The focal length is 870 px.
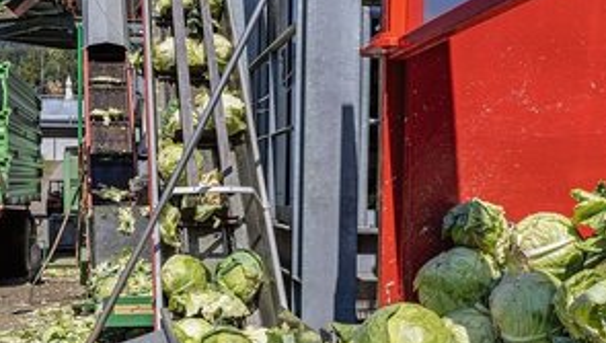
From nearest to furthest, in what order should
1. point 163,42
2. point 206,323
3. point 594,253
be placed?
point 594,253
point 206,323
point 163,42

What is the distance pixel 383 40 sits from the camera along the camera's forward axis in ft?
11.4

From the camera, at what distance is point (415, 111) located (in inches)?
143

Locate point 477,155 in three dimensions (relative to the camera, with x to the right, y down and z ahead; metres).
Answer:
(0.71, -0.07, 3.74)

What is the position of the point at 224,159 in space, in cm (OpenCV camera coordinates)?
(-55, -9, 608)

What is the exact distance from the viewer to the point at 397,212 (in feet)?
12.0

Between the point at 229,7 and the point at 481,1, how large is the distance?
16.6 ft

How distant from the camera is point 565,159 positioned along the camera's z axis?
12.7 ft

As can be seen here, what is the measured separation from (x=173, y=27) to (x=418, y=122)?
3.84 meters

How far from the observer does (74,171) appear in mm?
16539

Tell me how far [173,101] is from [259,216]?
6.30 feet

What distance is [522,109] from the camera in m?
3.86

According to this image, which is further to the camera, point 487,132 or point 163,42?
point 163,42

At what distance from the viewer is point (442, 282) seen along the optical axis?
129 inches

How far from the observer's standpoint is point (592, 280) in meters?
2.85

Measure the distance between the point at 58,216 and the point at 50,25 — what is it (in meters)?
4.23

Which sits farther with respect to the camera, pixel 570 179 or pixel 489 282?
pixel 570 179

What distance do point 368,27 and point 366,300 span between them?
2906 millimetres

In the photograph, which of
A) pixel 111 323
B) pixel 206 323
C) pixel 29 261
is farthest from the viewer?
pixel 29 261

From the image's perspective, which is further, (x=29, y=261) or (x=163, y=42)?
(x=29, y=261)

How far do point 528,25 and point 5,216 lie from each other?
415 inches

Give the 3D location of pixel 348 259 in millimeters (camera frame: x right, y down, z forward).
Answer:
(214, 431, 4320)

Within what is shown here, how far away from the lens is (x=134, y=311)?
6.06m
